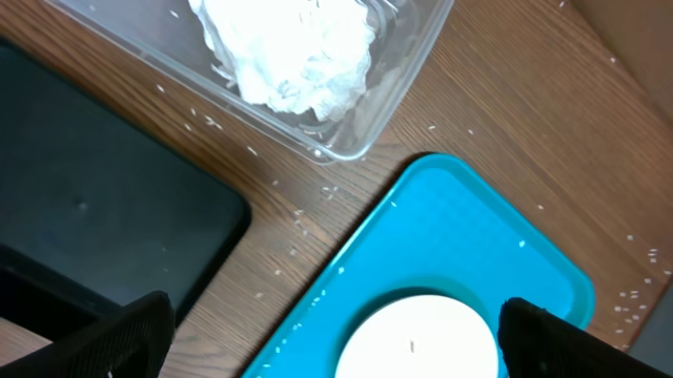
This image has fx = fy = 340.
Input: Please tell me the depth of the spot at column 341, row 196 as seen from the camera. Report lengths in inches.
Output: 14.0 in
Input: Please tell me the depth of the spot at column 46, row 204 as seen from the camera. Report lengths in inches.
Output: 11.9 in
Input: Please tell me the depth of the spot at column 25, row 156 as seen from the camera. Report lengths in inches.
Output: 11.6 in
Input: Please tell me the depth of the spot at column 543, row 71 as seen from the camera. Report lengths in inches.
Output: 15.3 in
